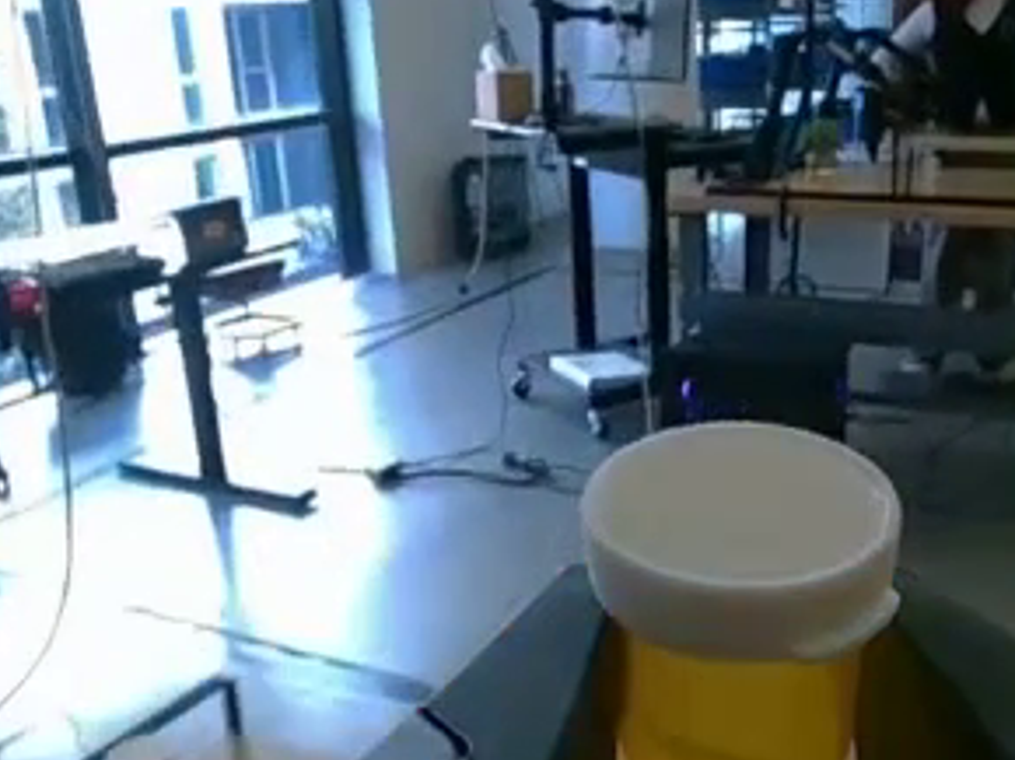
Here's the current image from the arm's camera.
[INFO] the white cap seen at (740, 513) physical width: 2.5cm.
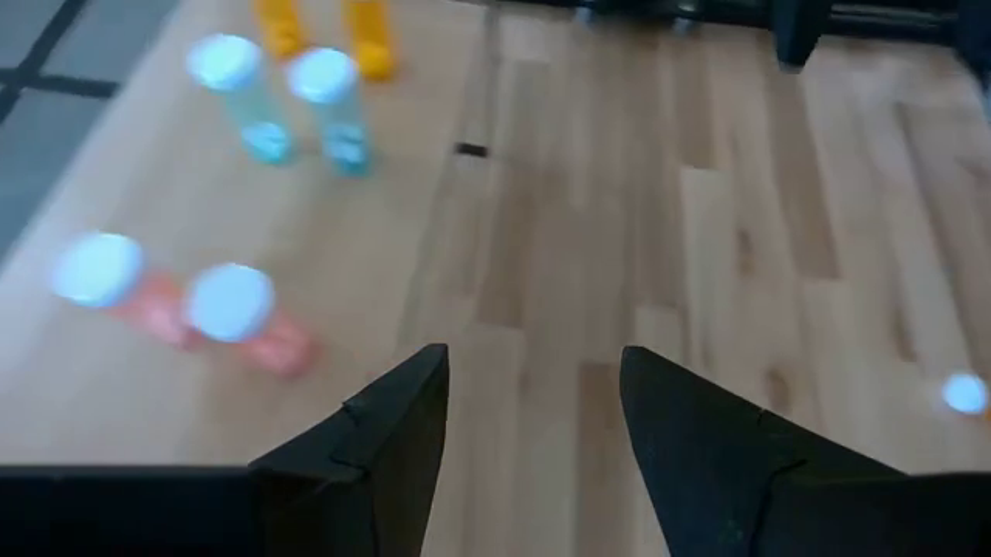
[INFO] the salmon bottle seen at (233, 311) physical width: 2.3cm.
